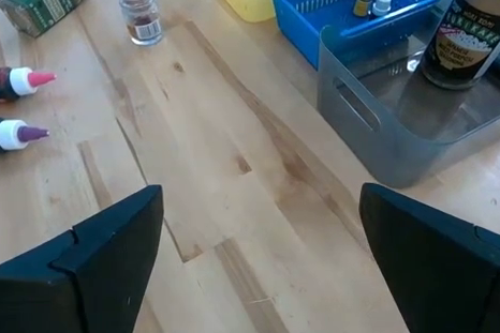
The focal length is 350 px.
If the arm swaps the places of the white cap at pixel (383, 1) and the jar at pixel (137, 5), which way does the white cap at pixel (383, 1) travel in the image, right or left?
Left
If a detector's box for the jar landed squarely on the white cap at pixel (383, 1), is the box displaced to the right or left of where it belongs?
Right
